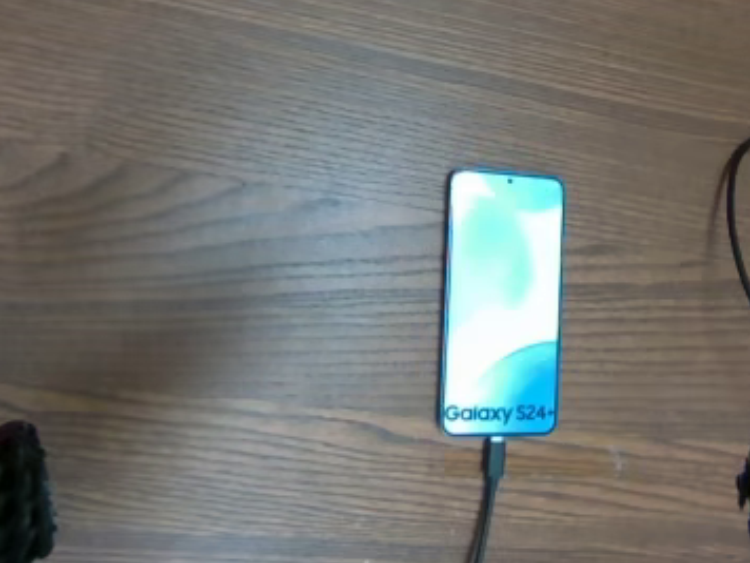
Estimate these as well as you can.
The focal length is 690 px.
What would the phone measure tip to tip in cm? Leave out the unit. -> 15.6
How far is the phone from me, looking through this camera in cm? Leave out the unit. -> 41.5
